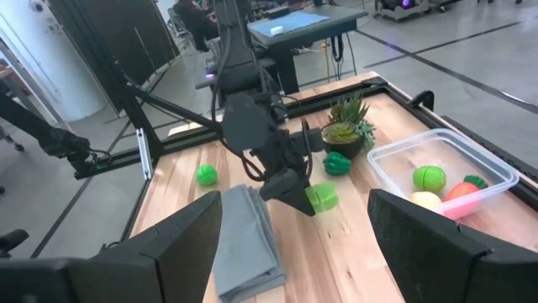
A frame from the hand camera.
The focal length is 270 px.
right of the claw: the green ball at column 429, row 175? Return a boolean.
True
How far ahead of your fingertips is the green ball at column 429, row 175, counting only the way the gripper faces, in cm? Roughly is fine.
33 cm.
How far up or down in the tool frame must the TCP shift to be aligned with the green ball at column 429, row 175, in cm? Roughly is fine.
Down 15 cm.
